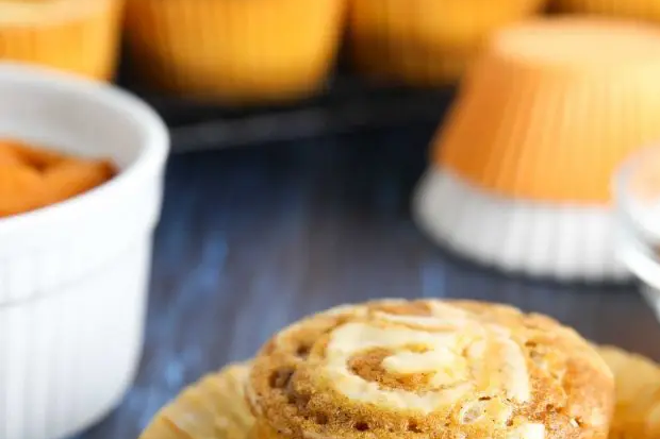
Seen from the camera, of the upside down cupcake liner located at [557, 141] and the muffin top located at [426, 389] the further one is the upside down cupcake liner.
